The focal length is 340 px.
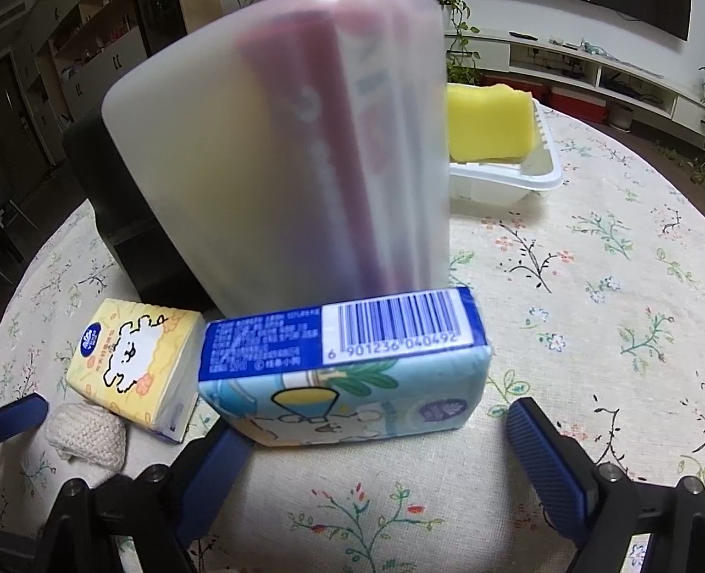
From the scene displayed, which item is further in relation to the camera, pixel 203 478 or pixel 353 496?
pixel 353 496

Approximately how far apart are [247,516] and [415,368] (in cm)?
8.5

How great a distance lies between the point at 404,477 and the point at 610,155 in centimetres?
32.0

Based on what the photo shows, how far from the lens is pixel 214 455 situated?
3.19 inches

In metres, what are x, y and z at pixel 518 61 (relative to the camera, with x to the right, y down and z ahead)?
(0.869, -1.267, 1.383)

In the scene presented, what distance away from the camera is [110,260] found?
0.710ft

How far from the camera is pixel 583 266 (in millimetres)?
147

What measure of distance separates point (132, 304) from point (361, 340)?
0.124 metres

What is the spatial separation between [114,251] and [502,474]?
0.194 meters

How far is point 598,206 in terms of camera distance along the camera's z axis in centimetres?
17.8

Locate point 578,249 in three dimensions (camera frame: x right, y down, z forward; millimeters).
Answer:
(124, -23, 156)

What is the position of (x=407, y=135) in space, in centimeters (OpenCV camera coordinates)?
(1.2, -3.5, 7.2)

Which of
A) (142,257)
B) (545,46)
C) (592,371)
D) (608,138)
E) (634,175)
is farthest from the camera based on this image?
(545,46)

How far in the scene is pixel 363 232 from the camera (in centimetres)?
8.1

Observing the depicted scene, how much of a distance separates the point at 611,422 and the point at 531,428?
49 mm

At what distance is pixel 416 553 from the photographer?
80 millimetres

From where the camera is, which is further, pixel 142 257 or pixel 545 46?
pixel 545 46

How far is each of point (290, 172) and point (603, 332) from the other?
143 mm

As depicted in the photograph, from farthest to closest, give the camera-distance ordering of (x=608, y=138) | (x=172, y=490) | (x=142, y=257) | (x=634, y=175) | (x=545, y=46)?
1. (x=545, y=46)
2. (x=608, y=138)
3. (x=634, y=175)
4. (x=142, y=257)
5. (x=172, y=490)

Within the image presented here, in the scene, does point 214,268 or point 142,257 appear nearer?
point 214,268

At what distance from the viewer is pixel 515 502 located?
0.085 meters

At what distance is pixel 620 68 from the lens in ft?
3.308

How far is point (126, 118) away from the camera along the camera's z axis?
0.075 m
